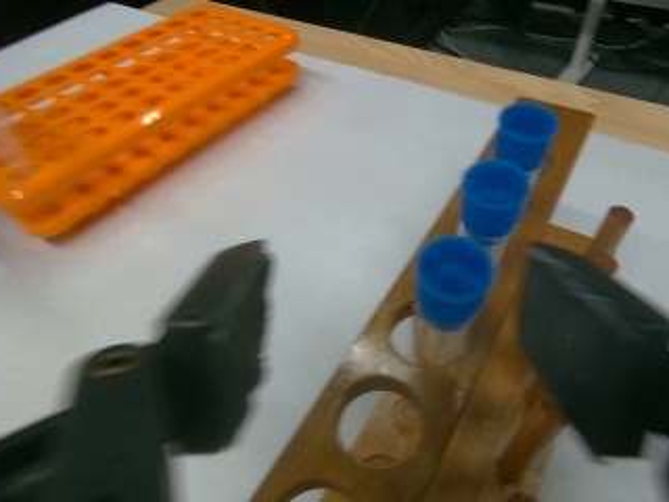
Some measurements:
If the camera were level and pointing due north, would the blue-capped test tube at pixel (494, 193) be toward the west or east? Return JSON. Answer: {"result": "east"}
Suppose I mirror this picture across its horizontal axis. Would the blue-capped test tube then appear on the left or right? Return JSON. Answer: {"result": "right"}
